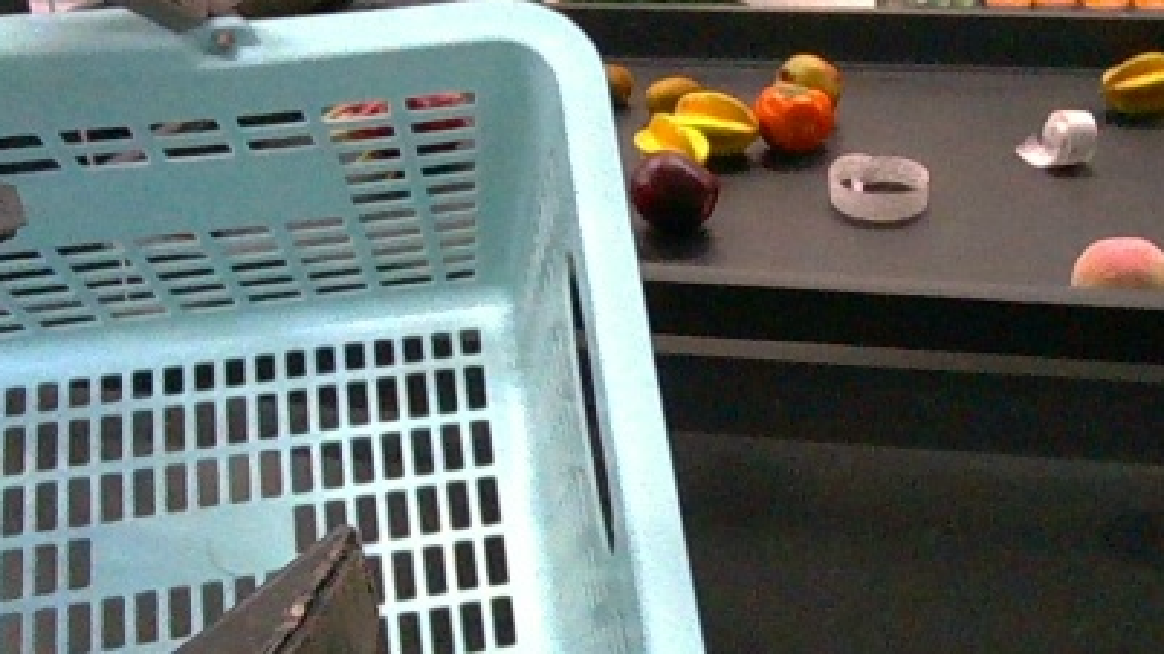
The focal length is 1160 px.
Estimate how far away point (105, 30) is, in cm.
37.5
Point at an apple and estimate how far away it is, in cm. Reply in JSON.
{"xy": [670, 189], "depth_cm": 112.4}
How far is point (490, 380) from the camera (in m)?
0.535
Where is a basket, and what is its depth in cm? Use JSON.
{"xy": [302, 276], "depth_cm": 50.9}
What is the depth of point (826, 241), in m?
1.096
